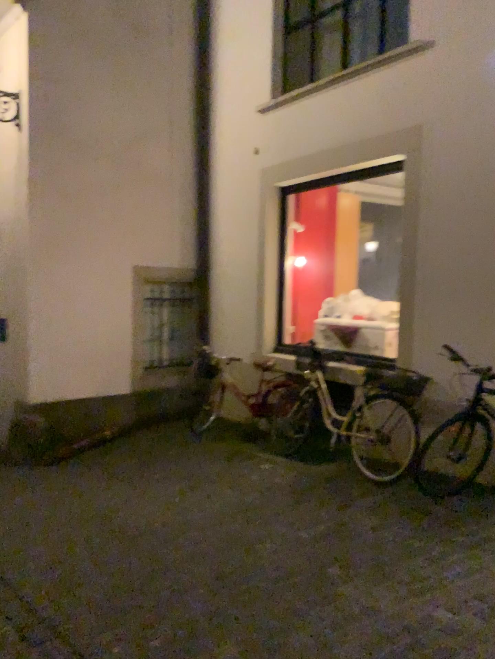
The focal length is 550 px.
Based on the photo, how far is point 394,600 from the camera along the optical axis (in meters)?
2.69

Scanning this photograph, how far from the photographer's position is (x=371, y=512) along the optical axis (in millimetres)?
3832

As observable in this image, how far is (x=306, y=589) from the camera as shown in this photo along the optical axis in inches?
112

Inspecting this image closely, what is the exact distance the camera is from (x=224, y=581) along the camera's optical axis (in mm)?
2961

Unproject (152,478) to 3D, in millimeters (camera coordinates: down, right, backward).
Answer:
(1403, -844, -4949)

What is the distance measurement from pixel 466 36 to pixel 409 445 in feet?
10.7

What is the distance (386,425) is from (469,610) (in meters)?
2.13

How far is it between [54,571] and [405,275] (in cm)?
342

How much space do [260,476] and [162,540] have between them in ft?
4.55

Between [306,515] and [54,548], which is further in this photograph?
[306,515]

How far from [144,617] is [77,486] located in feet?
8.08

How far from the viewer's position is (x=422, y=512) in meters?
3.76

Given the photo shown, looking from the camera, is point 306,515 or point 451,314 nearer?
point 306,515

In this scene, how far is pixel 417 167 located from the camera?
14.9 feet

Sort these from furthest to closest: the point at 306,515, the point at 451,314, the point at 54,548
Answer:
the point at 451,314
the point at 306,515
the point at 54,548

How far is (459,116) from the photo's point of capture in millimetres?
4262

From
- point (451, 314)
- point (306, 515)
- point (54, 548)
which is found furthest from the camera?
point (451, 314)

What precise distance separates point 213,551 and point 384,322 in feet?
8.39

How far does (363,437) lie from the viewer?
4.77 metres

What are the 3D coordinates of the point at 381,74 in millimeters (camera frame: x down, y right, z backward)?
(-2146, 1169, -4785)

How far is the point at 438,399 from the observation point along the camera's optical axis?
4418 millimetres

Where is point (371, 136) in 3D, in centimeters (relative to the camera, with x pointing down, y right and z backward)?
(-164, 110, -488)
